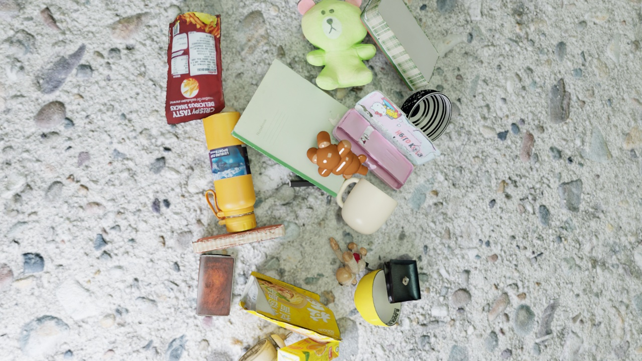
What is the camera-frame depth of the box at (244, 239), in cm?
92.2
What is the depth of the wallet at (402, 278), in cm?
98.7
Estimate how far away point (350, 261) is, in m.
0.94
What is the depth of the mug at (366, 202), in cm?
96.8
